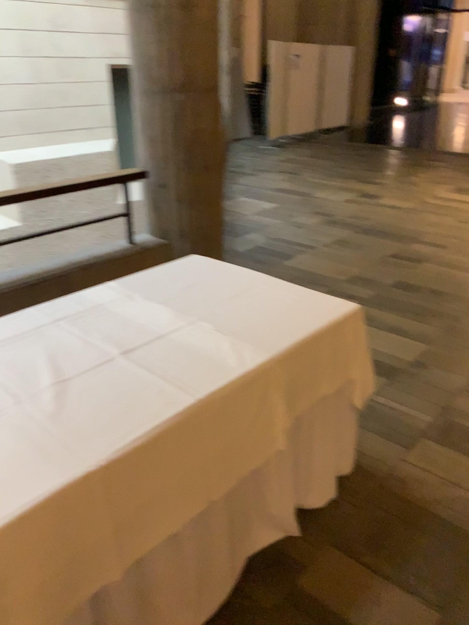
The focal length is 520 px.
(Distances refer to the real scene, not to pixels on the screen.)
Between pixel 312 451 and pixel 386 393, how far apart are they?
0.80m

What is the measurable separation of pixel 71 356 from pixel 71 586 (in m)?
0.61

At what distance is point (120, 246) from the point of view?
3289mm

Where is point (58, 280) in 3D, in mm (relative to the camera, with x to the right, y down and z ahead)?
(-988, -141, 2922)

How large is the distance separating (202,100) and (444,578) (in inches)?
108

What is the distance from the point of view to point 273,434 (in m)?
1.65

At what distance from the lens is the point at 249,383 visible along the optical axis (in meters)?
1.50

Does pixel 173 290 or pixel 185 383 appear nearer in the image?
pixel 185 383

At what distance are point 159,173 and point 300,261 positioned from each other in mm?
1616

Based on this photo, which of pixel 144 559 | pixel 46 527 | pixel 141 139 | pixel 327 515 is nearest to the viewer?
pixel 46 527

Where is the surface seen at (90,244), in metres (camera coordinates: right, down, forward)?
(-0.87, -0.37, 3.14)

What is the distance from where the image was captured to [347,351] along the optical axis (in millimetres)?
1943

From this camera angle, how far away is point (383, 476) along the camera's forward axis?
2.09 metres

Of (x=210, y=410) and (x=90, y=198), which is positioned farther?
(x=90, y=198)

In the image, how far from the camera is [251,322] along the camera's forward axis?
1.71 meters

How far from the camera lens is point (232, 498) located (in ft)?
5.35

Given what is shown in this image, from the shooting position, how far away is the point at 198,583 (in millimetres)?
1535

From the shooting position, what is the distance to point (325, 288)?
388 centimetres

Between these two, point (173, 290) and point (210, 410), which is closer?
point (210, 410)

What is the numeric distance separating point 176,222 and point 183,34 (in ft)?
3.54

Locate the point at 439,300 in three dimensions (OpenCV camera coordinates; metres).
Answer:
(1.42, -0.04, 3.57)

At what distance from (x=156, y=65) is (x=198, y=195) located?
805 millimetres

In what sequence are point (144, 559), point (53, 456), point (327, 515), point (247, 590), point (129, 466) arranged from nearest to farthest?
point (53, 456)
point (129, 466)
point (144, 559)
point (247, 590)
point (327, 515)
